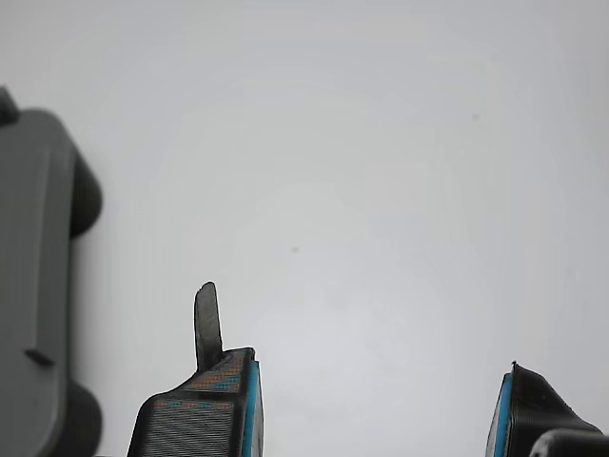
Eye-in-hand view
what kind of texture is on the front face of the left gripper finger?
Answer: fine ridged lines
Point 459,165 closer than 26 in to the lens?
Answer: Yes.
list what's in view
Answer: Two black gripper fingers with blue strips and part of a dark grey plastic object on a white surface.
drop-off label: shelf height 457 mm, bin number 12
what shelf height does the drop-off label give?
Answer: 457 mm
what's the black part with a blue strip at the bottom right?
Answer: a gripper finger
